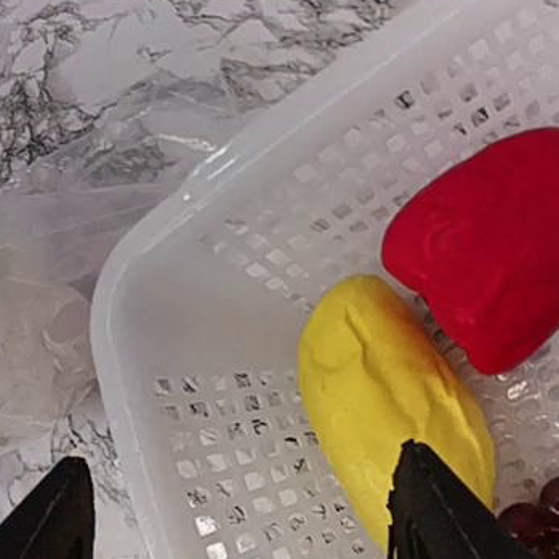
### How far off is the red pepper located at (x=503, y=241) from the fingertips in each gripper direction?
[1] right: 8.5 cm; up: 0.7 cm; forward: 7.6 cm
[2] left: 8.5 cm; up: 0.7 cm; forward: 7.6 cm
1

